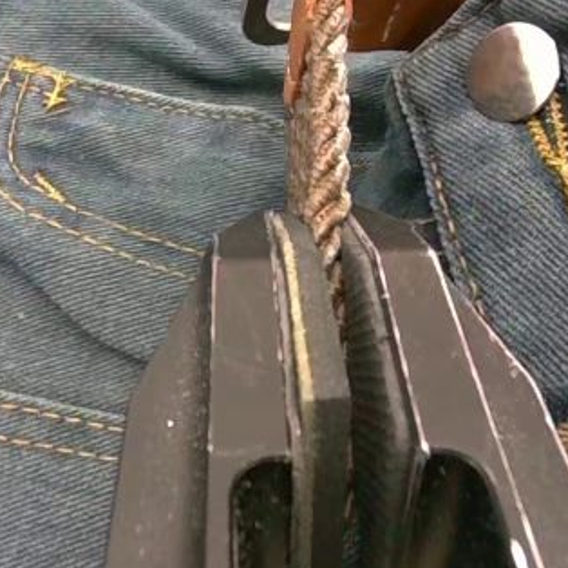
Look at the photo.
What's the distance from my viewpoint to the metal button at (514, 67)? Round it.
0.11 meters

